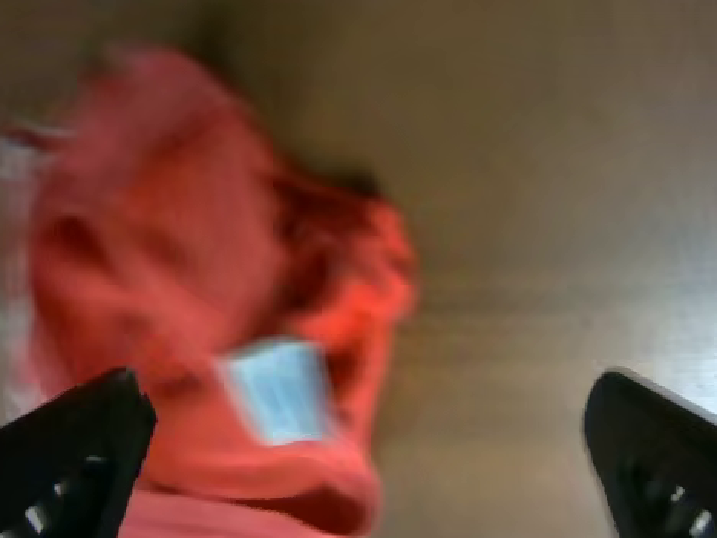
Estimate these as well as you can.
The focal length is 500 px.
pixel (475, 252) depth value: 228 mm.
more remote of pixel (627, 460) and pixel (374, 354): Pixel (374, 354).
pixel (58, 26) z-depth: 252 mm.
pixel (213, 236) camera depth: 229 mm.
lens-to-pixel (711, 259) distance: 202 mm.
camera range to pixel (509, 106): 207 mm.
